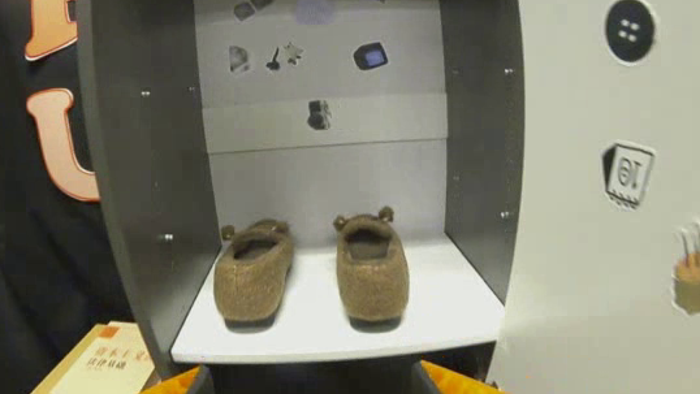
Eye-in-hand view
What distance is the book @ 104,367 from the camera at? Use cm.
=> 53.8 cm
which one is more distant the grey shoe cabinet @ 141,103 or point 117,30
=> The grey shoe cabinet @ 141,103
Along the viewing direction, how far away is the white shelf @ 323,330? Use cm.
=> 38.8 cm
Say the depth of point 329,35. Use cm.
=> 54.1 cm
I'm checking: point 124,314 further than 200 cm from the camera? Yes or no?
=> No
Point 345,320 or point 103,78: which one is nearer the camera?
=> Point 103,78
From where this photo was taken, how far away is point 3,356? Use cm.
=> 72.2 cm
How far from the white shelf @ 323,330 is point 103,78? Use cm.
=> 31.8 cm
